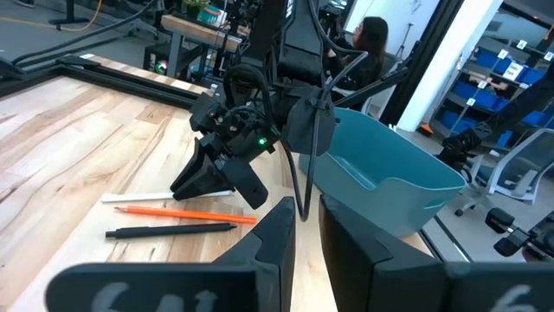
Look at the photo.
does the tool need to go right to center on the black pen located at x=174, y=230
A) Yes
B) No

B)

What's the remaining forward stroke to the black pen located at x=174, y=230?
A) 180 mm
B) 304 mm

A)

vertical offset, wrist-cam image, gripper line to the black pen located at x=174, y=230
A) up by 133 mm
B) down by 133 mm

B)

